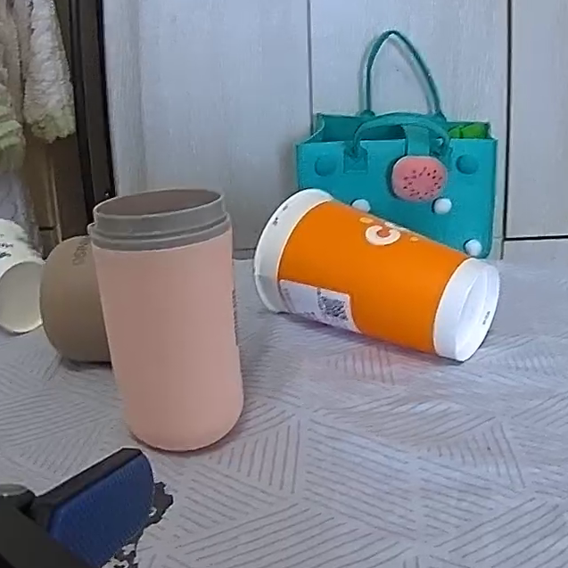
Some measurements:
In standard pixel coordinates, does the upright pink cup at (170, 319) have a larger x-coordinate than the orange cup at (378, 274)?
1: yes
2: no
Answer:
2
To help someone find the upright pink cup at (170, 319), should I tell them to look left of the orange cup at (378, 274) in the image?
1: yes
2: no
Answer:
1
